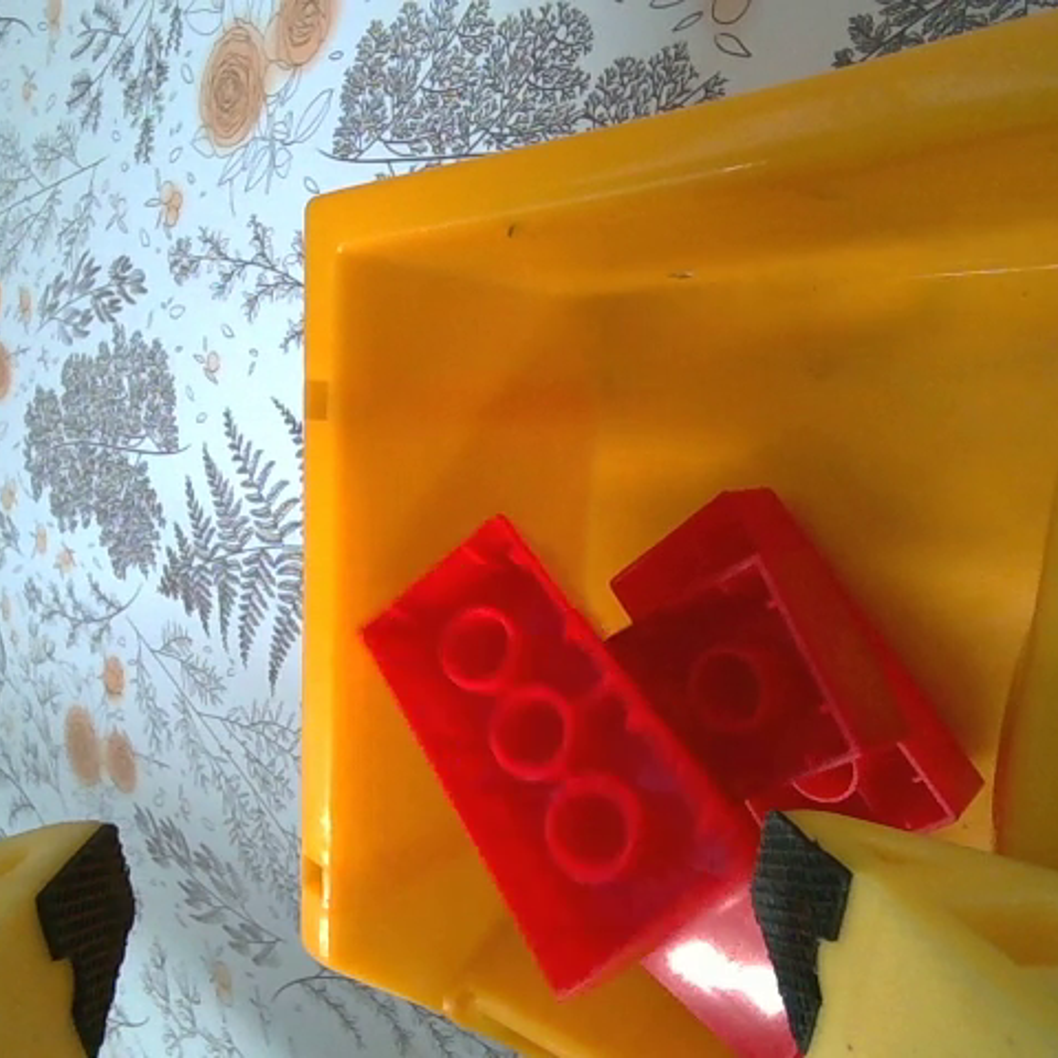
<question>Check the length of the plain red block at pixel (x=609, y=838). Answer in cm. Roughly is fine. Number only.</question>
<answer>7</answer>
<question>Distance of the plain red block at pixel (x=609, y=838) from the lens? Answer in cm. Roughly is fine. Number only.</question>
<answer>12</answer>
